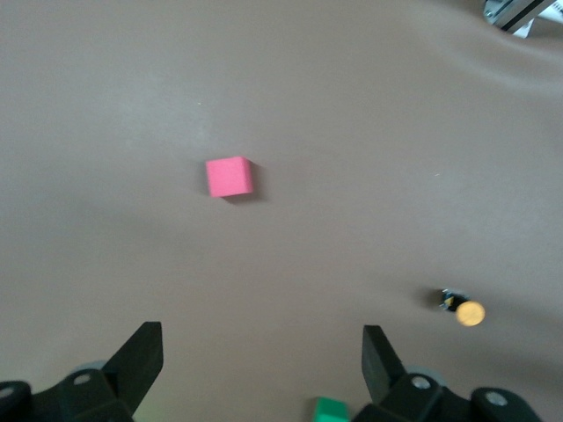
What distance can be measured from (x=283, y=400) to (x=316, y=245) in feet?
0.975

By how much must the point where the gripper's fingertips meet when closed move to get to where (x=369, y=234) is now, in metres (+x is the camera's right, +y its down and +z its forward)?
(0.159, -0.028, 0.436)

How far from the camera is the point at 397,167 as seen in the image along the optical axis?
23.20 inches

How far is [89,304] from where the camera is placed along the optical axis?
64.5cm

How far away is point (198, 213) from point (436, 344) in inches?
19.21

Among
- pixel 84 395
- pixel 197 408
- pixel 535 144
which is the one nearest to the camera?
pixel 84 395

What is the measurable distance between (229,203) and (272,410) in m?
0.394

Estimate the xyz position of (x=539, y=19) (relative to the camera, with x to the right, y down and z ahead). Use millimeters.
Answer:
(417, -319, 554)

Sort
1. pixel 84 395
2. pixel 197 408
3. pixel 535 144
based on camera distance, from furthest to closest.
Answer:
1. pixel 197 408
2. pixel 535 144
3. pixel 84 395

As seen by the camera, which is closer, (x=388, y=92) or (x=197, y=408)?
(x=388, y=92)

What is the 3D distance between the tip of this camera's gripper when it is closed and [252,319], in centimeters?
48.1

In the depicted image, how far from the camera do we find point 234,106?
0.603 meters

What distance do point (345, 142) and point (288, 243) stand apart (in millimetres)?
203

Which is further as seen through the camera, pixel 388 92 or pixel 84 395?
pixel 388 92

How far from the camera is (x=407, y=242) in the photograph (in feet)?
1.957

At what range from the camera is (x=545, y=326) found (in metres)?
0.589

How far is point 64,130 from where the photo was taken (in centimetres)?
62.7

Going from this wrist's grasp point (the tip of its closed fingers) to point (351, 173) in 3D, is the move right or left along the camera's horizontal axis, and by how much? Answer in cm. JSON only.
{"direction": "right", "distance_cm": 12.8}

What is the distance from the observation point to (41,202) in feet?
2.097

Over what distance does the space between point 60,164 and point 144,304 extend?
0.306m

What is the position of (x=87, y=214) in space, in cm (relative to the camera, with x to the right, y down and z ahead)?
(-36.8, -0.1, 63.4)

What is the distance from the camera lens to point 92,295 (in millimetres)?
644

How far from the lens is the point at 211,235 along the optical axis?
62.0 cm

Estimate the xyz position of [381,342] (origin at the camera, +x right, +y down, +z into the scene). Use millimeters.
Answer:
(38, 49, 131)

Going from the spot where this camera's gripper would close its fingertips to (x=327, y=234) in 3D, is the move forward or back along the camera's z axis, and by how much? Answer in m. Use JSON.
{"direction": "forward", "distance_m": 0.441}

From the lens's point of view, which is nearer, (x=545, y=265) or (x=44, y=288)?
(x=545, y=265)

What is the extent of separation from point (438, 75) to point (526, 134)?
0.179 meters
